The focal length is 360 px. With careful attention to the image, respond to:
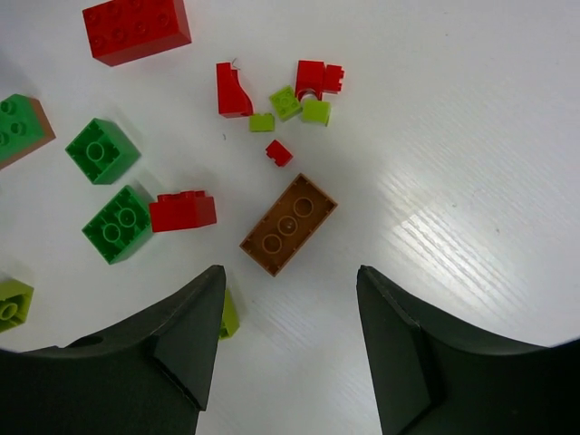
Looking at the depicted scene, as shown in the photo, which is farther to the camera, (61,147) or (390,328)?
(61,147)

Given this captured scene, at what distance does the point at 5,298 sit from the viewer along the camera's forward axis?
25.6 centimetres

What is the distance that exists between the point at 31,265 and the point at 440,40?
0.336 metres

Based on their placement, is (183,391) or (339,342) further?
(339,342)

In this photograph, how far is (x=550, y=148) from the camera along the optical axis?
0.214 m

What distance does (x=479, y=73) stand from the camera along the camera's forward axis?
21.6 cm

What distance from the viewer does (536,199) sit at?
218 millimetres

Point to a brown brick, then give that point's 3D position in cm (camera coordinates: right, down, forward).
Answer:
(287, 225), at (-0.6, 0.2, 23.6)

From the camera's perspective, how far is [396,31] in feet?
0.726

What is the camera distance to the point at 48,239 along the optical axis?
0.272 meters

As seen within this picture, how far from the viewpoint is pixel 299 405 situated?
0.253 meters

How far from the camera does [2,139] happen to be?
9.75 inches

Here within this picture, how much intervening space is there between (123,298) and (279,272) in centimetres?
12.2

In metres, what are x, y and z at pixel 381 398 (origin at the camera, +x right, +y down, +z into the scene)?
(0.027, 0.055, 0.110)

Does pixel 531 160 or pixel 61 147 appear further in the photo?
pixel 61 147

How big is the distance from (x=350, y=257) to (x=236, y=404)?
0.138 m

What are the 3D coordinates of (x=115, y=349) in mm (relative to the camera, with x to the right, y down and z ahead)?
(-34, 24, 66)

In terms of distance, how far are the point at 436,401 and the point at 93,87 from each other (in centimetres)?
28.7
